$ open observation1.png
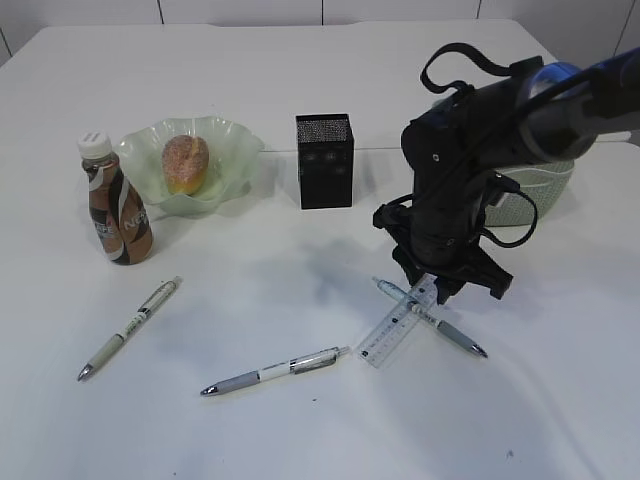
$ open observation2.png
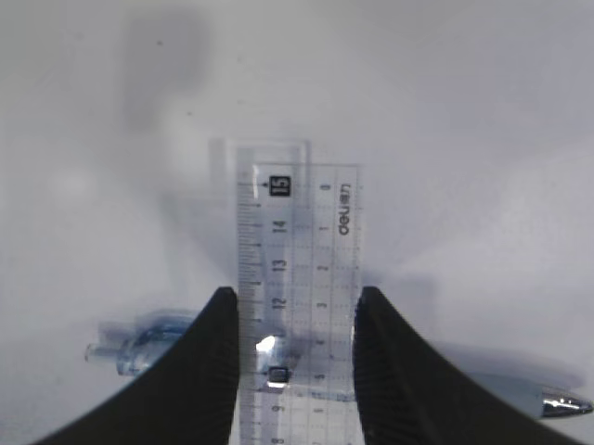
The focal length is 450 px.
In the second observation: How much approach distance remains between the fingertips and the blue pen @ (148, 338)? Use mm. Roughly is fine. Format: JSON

{"answer_mm": 15}

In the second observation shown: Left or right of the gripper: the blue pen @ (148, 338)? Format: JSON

{"answer": "left"}

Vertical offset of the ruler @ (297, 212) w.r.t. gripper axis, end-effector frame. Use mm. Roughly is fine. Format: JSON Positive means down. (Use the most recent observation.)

{"down_mm": -16}

